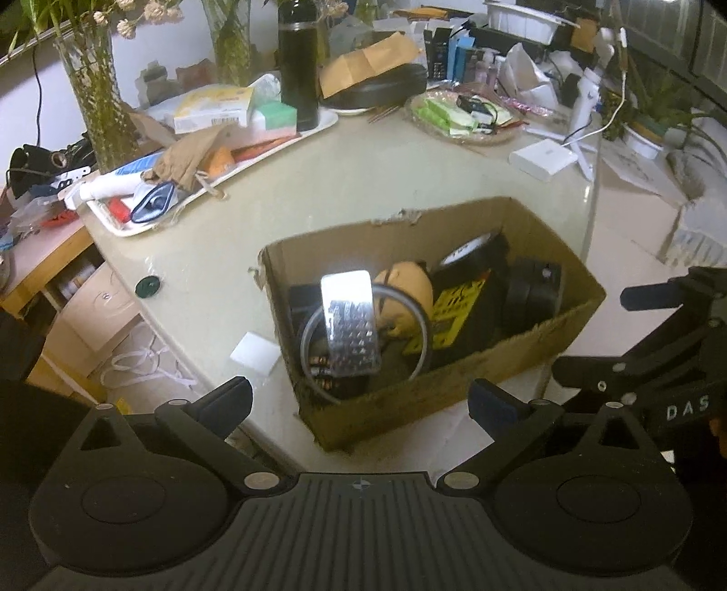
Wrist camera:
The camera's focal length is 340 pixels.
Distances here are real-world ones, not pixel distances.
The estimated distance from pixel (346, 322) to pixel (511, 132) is 54.2 centimetres.
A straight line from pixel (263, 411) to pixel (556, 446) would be 20.6 centimetres long.
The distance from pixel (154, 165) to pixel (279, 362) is 31.1 centimetres.
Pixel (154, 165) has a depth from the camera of 34.7 centimetres.
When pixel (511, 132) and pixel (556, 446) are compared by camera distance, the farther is pixel (511, 132).
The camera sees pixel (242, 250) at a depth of 34.2 centimetres.
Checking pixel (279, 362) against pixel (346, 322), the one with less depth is pixel (346, 322).
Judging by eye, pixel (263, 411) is 23.5 centimetres from the camera.
